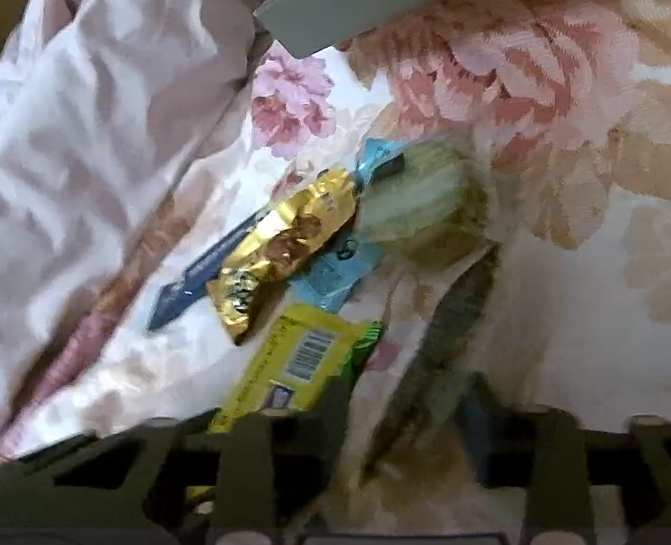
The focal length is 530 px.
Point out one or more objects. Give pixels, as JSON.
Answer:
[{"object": "dark green-brown packet", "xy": [446, 330]}]

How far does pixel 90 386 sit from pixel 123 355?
0.030 metres

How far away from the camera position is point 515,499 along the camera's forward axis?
12.6 centimetres

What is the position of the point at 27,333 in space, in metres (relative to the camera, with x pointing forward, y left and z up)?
(0.350, 0.231, -0.045)

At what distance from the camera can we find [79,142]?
1.212 feet

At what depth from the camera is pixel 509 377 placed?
15.2cm

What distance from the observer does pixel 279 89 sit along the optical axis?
0.360m

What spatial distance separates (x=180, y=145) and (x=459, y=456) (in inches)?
13.78

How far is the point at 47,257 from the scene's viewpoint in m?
0.357

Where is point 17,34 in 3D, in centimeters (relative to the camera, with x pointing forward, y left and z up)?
(74.3, 56.5, 40.0)

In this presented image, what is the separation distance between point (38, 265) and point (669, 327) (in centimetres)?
38.8

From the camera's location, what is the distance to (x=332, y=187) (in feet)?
0.888

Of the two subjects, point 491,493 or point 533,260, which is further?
point 533,260

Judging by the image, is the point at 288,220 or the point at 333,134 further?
the point at 333,134

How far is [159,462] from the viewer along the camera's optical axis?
0.078 m

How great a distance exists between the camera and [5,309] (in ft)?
1.128

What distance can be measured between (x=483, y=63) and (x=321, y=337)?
0.477ft

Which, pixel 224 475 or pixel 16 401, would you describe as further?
pixel 16 401
